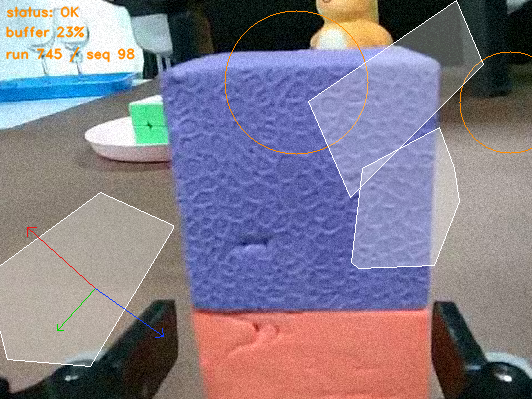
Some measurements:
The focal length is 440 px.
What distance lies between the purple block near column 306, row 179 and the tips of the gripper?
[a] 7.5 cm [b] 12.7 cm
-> [a]
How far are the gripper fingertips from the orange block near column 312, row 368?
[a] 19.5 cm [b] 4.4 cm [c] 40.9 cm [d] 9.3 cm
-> [b]
